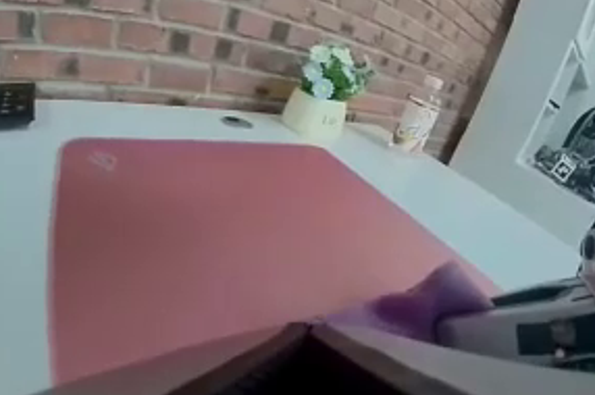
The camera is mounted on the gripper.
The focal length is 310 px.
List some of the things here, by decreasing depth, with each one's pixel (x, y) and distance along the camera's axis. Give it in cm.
- potted plant: [317, 109]; 58.1 cm
- pink desk mat: [157, 248]; 23.0 cm

